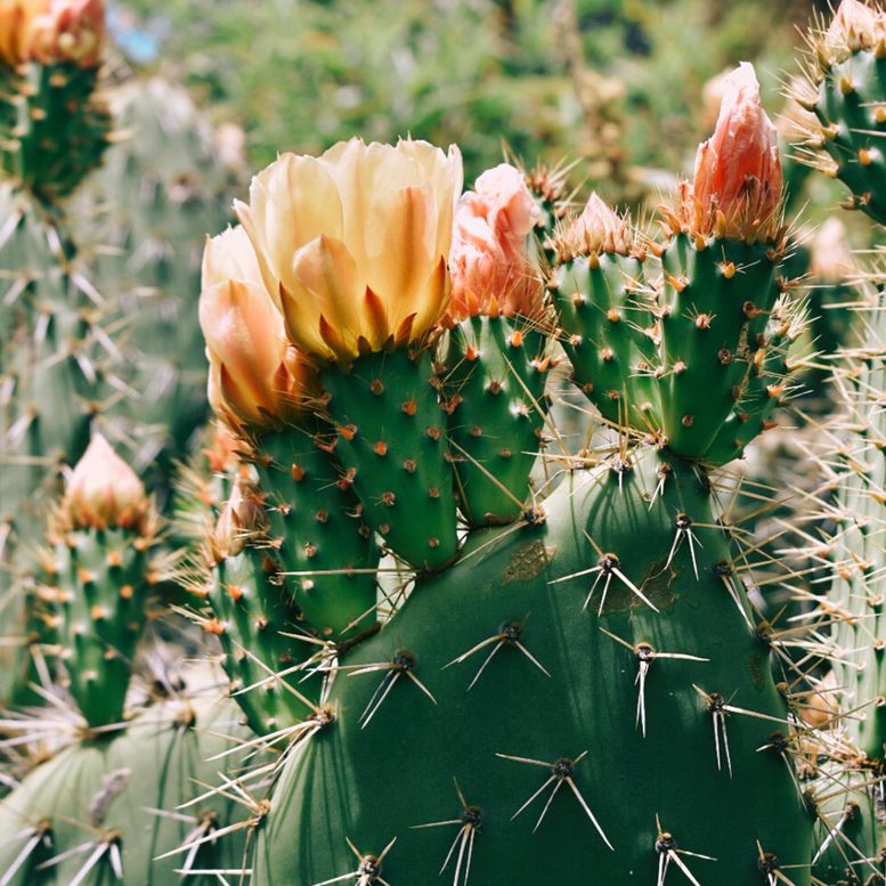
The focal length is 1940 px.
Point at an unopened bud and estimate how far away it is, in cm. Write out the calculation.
Pixel: (104, 490)
Edges: (86, 452), (127, 528)
Size in pixels = sqrt((127 - 86)**2 + (528 - 452)**2) = 86 px
True size ~ 2.4 cm
Distance = focal length * true size / size in pixels = 1940 * 2.4 / 86 = 54.1 cm
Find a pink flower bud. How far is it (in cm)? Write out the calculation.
Pixel: (246, 339)
Edges: (219, 235), (268, 420)
Size in pixels = sqrt((268 - 219)**2 + (420 - 235)**2) = 191 px
True size ~ 4.1 cm
Distance = focal length * true size / size in pixels = 1940 * 4.1 / 191 = 41.6 cm
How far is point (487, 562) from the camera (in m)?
0.418
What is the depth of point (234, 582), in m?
0.441
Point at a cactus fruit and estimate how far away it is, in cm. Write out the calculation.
Pixel: (370, 317)
Edges: (341, 145), (419, 568)
Size in pixels = sqrt((419 - 341)**2 + (568 - 145)**2) = 430 px
True size ~ 9.0 cm
Distance = focal length * true size / size in pixels = 1940 * 9.0 / 430 = 40.6 cm
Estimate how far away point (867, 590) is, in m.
0.453
